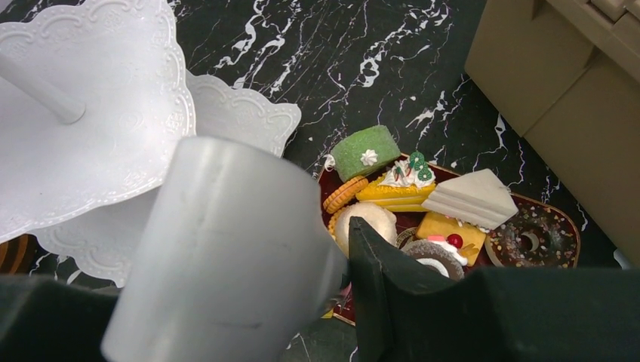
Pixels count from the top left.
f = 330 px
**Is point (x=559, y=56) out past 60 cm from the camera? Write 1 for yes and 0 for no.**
0

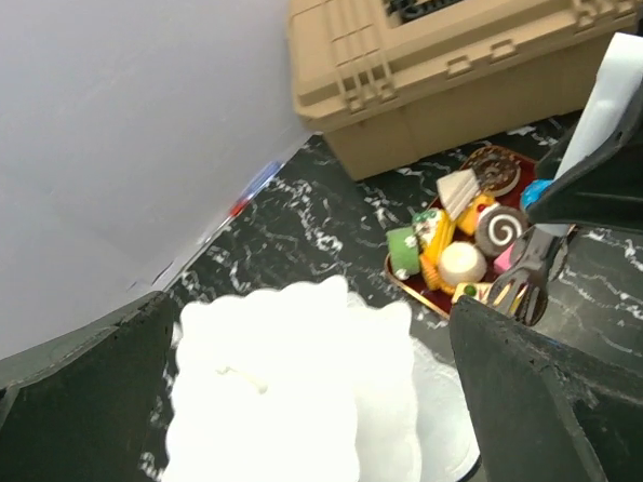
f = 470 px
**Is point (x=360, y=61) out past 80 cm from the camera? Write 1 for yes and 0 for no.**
0

